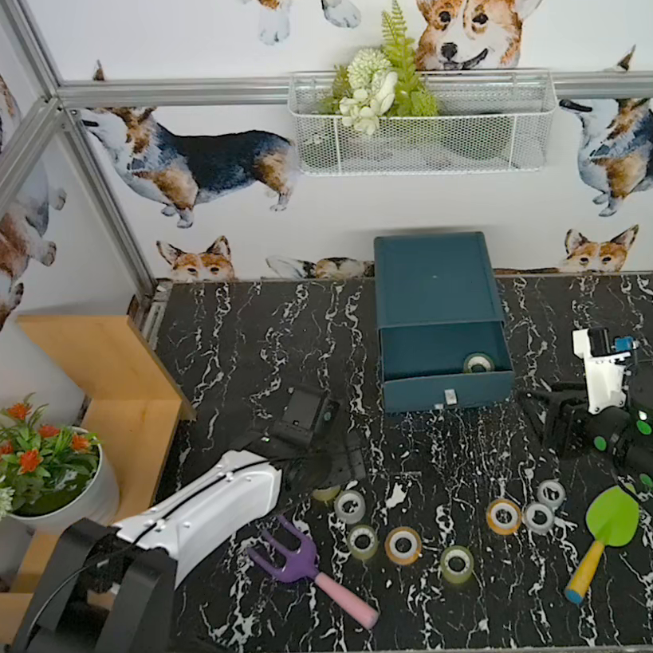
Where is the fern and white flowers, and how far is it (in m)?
(386, 82), 0.791 m
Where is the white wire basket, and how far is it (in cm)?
(485, 122), 86.3 cm
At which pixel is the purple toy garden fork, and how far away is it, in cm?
(300, 559), 87.4 cm
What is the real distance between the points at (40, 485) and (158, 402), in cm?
22.4
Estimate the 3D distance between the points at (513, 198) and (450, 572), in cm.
67.8
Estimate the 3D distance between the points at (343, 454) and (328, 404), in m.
0.116
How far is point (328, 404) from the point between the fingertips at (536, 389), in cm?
25.6
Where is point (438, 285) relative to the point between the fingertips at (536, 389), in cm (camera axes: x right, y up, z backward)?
-11.0, 14.2, -19.1
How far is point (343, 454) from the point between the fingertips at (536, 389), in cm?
27.9
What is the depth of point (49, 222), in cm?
92.9
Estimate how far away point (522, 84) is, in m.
0.931
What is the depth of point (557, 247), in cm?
122.0
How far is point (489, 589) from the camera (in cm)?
84.8
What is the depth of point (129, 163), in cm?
105.7
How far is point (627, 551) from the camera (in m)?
0.877
